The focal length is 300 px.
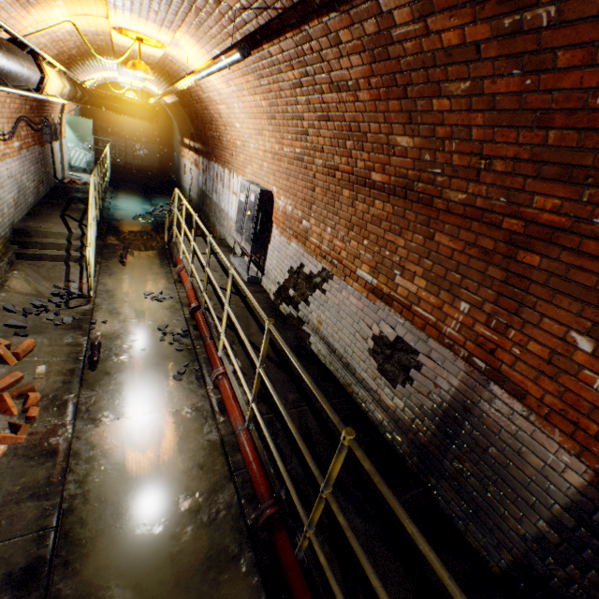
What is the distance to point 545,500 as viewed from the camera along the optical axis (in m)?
2.09

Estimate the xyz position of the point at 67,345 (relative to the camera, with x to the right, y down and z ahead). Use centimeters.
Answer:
(-369, 74, 477)

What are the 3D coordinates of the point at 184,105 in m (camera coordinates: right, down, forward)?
(-3.82, -6.47, 9.98)

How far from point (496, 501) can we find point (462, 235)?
213 cm

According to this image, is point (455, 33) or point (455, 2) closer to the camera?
point (455, 2)

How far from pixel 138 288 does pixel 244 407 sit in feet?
17.0

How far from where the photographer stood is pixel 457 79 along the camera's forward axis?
187 cm

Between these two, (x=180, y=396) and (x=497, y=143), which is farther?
(x=180, y=396)

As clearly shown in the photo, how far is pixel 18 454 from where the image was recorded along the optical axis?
10.4 feet

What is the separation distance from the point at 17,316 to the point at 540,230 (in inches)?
269

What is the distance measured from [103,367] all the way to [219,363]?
1.86 meters

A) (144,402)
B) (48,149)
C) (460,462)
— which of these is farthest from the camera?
(48,149)

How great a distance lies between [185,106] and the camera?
9.97m

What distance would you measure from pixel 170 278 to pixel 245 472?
5.86 meters

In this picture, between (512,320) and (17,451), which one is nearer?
(512,320)

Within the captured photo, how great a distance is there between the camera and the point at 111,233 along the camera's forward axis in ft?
32.8

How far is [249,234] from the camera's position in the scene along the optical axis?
619 cm

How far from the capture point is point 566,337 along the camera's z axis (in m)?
1.92

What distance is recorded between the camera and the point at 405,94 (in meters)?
2.28

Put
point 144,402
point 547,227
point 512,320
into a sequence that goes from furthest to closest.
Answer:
point 144,402 → point 512,320 → point 547,227

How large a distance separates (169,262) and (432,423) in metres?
7.98

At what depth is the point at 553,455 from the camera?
2039mm

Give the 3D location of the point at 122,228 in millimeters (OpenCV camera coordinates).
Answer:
(-6292, -2507, 10625)
